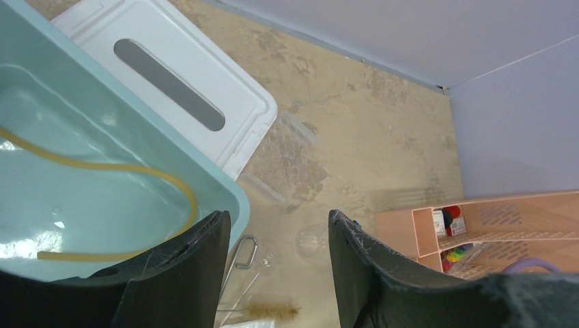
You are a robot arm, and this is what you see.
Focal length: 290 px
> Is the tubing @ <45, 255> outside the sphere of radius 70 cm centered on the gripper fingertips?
no
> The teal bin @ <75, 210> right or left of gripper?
left
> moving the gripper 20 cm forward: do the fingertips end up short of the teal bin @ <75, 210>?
no
